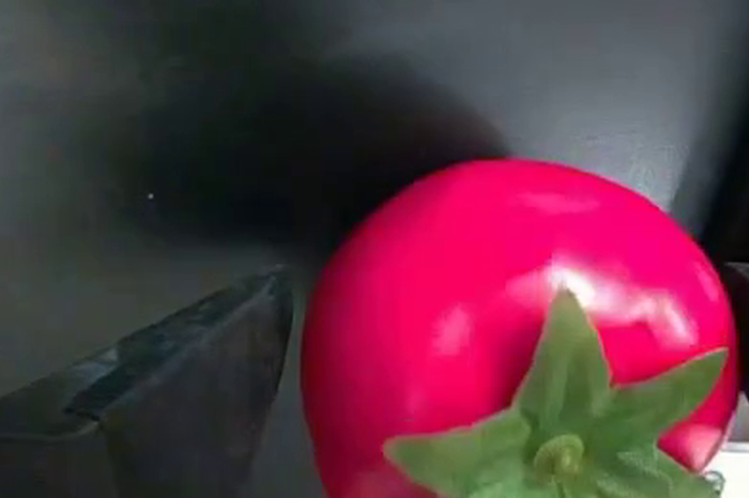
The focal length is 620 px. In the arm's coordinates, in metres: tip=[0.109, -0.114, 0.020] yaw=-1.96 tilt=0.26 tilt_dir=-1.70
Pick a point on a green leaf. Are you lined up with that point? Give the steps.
Green leaf: pixel (464, 458)
Where the gripper would land: (516, 290)
Gap right in the image ≈ -0.018 m
Gap up in the image ≈ -0.003 m
Image right, in the arm's axes = (cos(yaw), sin(yaw)) = (cos(-1.96), sin(-1.96)) = (-0.379, -0.925)
Image up, in the arm's axes = (-sin(yaw), cos(yaw)) = (0.925, -0.379)
Move = gap right · image right + gap up · image up = -0.018 · (-0.379, -0.925) + (-0.003) · (0.925, -0.379) = (0.004, 0.018) m
Goal = tip + move = (0.109, -0.114) + (0.004, 0.018) = (0.113, -0.096) m
Distance to move = √(0.004² + 0.018²) = 0.018 m
Lined up (within 0.02 m)? 0.018 < 0.02, so yes
